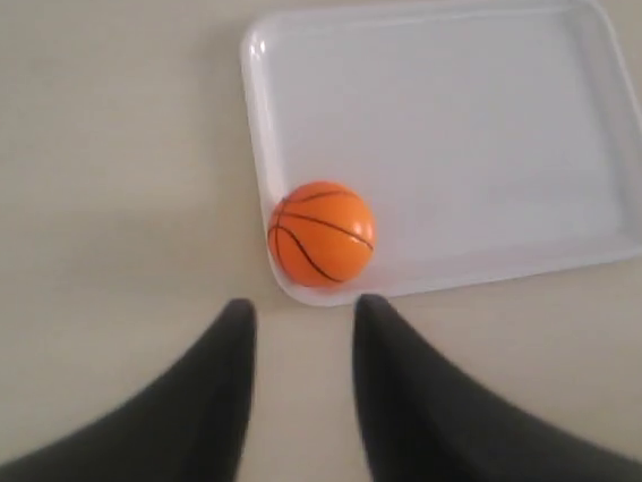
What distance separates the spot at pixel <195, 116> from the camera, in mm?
The depth is 345 mm.
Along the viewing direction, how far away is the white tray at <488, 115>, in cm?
It's 37.0 cm away.
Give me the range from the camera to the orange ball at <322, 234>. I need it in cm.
Looks like 28.1 cm.
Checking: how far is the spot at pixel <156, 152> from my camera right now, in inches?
Roughly 13.3 in.
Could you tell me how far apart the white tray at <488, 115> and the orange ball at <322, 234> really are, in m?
Roughly 0.163 m.
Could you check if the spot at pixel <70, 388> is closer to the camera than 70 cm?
yes
